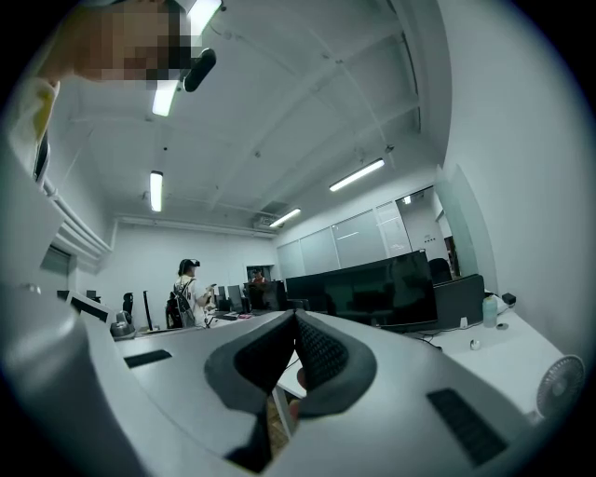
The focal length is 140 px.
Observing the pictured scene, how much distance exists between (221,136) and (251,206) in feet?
8.066

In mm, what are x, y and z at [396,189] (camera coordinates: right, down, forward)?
(2075, -1050, 2484)

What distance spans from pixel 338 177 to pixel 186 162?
338.0 cm

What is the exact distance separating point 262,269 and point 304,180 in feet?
10.465

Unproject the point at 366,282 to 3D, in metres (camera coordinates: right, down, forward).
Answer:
(0.374, 0.232, 0.693)

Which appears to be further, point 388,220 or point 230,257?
point 230,257

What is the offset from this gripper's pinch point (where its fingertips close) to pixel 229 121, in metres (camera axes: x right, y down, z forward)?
(-0.969, -1.764, 1.446)

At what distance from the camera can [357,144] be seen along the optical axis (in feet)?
8.032

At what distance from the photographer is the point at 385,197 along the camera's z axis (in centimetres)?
264.9

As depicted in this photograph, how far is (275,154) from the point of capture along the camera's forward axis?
2.458 metres

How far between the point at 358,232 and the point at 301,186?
1917 mm

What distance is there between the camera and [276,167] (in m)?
2.830

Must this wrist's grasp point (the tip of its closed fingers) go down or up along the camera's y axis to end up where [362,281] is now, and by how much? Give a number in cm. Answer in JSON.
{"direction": "down", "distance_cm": 17.7}

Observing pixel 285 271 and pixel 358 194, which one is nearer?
pixel 358 194

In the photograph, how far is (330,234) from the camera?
3.552 metres

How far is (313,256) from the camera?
386.3 centimetres

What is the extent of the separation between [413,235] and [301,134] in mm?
2909

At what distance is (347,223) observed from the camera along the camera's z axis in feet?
10.629

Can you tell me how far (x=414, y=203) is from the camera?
7.773 ft

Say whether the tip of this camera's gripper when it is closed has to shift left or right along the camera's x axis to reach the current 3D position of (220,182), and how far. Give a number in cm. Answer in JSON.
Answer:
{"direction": "left", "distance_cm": 163.6}

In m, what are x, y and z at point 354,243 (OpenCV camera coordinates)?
(1.325, 0.091, 3.105)

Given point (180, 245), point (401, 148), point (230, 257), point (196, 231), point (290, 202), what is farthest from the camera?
point (290, 202)

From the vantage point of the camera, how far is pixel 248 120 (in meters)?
1.632

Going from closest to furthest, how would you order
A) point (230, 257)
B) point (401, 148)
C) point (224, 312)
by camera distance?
point (224, 312) → point (401, 148) → point (230, 257)

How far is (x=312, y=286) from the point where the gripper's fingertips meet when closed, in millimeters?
1279

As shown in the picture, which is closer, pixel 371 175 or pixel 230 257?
pixel 371 175

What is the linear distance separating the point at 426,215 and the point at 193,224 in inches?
208.87
